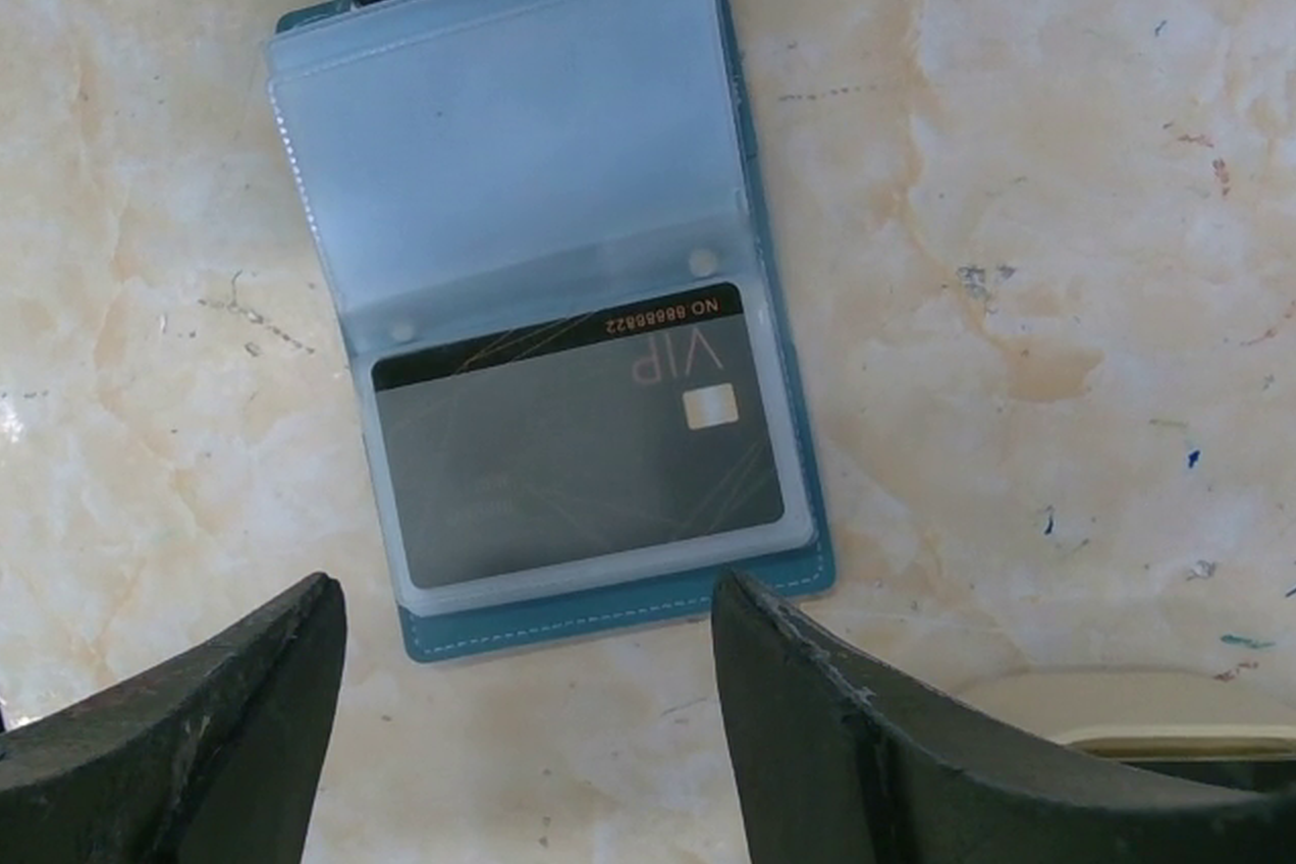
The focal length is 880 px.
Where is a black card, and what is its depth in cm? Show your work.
Location: (583, 455)
Edges: (391, 488), (763, 406)
Size in pixels = √((763 - 391)² + (488 - 406)²) = 381 px
Actual size ≈ 8.5 cm
Distance from the camera = focal length × actual size / size in pixels = 880 × 8.5 / 381 = 19.6 cm
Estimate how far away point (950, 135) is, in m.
0.197
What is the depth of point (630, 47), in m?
0.184
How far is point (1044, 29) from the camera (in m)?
0.193
